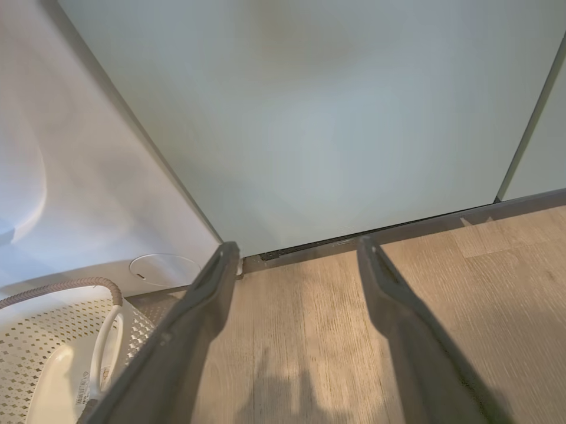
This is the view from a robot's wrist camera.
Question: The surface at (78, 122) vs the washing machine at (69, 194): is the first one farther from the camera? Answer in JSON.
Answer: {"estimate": false}

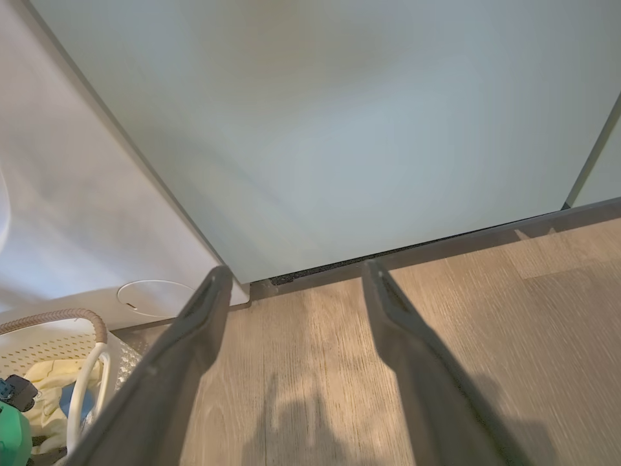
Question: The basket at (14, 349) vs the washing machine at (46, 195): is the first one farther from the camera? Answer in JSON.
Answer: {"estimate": true}

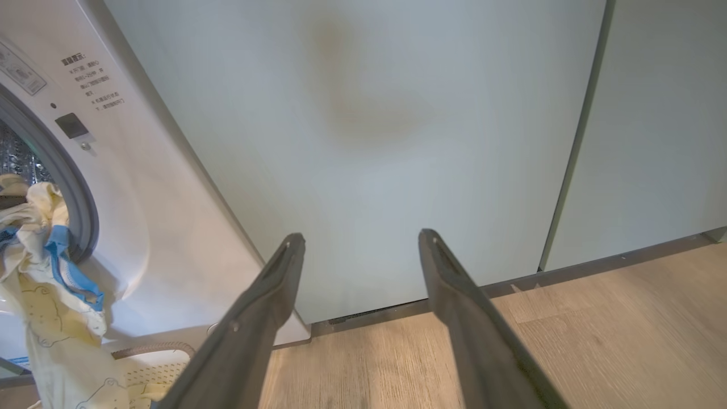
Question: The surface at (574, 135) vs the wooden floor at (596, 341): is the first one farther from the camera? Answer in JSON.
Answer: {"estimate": false}

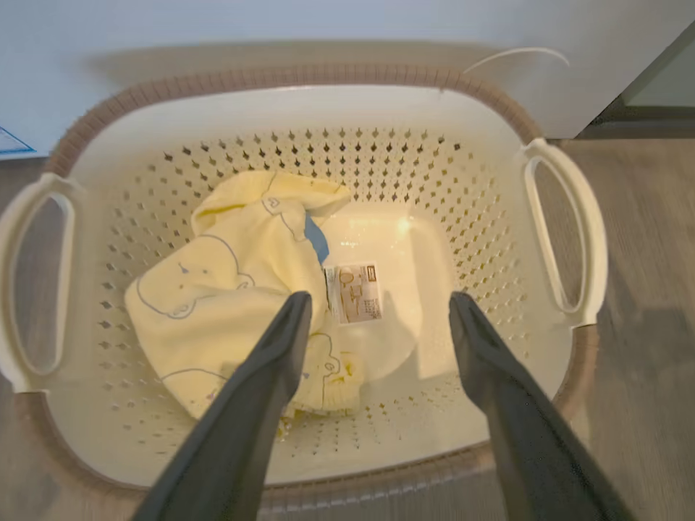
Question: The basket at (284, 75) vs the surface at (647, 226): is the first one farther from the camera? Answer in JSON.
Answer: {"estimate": false}

